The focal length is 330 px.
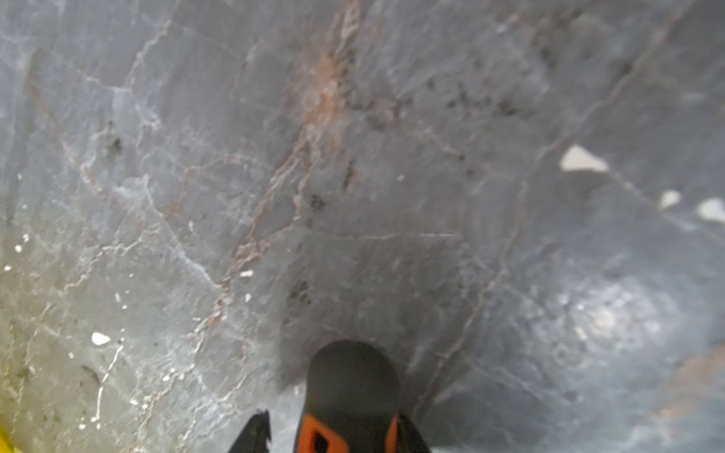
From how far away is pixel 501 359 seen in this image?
8.3 centimetres

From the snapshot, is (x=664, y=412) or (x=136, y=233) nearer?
(x=664, y=412)

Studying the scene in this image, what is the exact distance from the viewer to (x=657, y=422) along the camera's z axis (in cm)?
7.9

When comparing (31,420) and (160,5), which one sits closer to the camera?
(160,5)

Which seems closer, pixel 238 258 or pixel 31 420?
pixel 238 258

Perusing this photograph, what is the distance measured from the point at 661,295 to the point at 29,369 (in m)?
0.221

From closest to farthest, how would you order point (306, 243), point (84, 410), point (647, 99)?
point (647, 99) → point (306, 243) → point (84, 410)

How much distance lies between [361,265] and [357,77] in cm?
4.2

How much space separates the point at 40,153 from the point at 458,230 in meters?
0.135

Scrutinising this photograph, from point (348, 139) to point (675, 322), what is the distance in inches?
3.09

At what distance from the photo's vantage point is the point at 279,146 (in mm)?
84

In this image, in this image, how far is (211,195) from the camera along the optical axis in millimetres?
91

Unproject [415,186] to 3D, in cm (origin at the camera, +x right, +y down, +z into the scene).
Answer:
(1.2, -0.8, 7.9)

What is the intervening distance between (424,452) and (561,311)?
0.043 metres

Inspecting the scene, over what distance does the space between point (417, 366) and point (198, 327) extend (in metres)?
0.070

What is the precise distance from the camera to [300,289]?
0.091 metres

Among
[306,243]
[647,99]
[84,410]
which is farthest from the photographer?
[84,410]

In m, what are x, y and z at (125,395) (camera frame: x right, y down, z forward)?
(-0.093, 0.062, 0.118)

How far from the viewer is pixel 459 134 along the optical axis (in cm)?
7.5

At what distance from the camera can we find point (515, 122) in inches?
2.83

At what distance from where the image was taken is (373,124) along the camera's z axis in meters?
0.078

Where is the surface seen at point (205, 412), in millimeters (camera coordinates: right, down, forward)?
(-57, 63, 110)

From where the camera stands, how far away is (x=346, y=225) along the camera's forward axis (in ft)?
0.277
